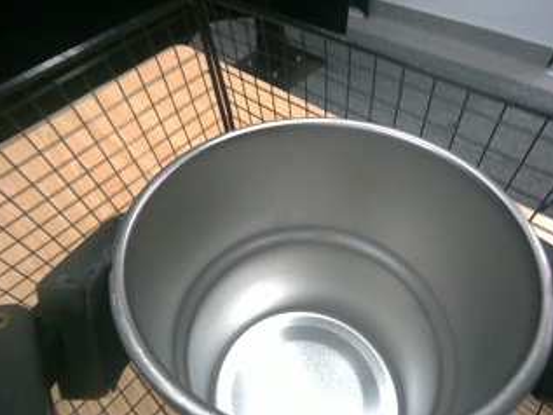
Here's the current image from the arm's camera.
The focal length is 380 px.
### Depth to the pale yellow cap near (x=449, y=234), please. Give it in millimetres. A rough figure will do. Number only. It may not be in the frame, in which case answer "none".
none

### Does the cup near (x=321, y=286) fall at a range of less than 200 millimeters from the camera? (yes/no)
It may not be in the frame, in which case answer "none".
yes

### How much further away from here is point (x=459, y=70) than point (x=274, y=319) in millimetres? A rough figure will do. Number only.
1278

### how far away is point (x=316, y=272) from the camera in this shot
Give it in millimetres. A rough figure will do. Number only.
118

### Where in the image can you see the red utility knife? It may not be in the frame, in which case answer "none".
none

